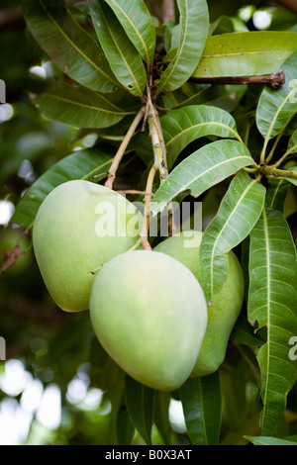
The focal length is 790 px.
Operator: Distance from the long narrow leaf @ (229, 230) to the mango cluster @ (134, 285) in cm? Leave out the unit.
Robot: 11.4
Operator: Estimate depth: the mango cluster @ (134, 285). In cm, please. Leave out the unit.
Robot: 52.8
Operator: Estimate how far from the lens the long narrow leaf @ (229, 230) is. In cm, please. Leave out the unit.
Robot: 60.8
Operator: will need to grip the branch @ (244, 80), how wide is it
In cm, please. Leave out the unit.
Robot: 0.7
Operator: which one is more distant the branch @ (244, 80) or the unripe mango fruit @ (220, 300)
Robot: branch
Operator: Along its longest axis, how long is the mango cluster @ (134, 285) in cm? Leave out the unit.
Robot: 16.9
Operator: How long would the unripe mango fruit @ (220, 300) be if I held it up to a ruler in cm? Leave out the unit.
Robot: 10.6
